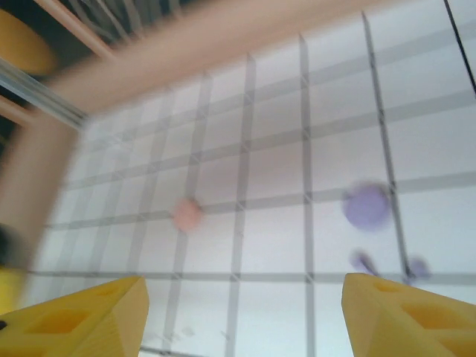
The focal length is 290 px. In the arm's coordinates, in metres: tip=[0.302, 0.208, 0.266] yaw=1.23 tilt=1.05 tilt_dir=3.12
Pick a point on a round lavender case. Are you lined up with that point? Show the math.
Round lavender case: pixel (366, 206)
Spot straight below the gripper: (369, 324)
Gap right in the image ≈ 0.024 m
Gap up in the image ≈ 0.116 m
Image right, in the arm's axes = (cos(yaw), sin(yaw)) = (cos(1.23), sin(1.23)) = (0.334, 0.942)
Image up, in the arm's axes = (-sin(yaw), cos(yaw)) = (-0.942, 0.334)
Move = gap right · image right + gap up · image up = 0.024 · (0.334, 0.942) + 0.116 · (-0.942, 0.334) = (-0.101, 0.061) m
Goal = tip + move = (0.302, 0.208) + (-0.101, 0.061) = (0.201, 0.269) m
Length of the move = √((-0.101)² + 0.061²) = 0.118 m
Lined up (within 0.02 m)? 0.118 ≥ 0.02, so no
